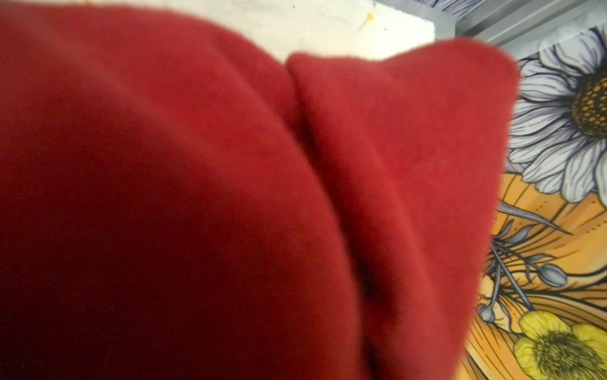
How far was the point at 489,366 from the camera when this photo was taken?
0.654 feet

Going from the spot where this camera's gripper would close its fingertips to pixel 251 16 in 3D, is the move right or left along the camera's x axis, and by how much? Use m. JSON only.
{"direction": "left", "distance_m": 0.023}

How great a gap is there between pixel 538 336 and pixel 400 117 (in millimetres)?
232

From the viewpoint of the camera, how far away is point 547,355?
0.164 metres

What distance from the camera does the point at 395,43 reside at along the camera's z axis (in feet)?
0.472

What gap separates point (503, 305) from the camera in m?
0.190

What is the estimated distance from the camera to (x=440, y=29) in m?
0.180

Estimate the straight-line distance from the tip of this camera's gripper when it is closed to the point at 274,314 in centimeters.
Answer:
5.4

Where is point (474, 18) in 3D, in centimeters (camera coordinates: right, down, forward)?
(14.7, -14.2, 17.8)

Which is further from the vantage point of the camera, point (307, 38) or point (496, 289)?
point (496, 289)

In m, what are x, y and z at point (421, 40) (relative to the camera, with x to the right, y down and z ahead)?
(0.088, -0.106, 0.150)

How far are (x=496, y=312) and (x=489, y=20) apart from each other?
0.235m

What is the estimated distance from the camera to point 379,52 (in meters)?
0.140

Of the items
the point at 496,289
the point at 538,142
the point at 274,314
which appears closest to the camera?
the point at 274,314

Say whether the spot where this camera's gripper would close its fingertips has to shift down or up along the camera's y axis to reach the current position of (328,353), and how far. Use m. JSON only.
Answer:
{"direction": "up", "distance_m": 0.017}

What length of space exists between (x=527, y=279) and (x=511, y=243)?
27mm

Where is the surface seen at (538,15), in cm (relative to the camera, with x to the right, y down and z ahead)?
(17.5, -12.6, 15.6)

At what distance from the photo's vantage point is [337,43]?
13.0 cm

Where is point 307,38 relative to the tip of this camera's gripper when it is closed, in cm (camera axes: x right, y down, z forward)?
(0.7, -13.8, 2.9)

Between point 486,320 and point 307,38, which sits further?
point 486,320

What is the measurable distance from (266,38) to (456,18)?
178mm

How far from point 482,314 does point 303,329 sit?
0.248 meters

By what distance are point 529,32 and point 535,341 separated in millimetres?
227

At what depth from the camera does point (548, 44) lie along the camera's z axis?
0.162 metres

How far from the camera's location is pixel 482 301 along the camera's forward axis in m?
0.205

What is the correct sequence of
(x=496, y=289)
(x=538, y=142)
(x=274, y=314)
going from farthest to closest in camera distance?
1. (x=496, y=289)
2. (x=538, y=142)
3. (x=274, y=314)
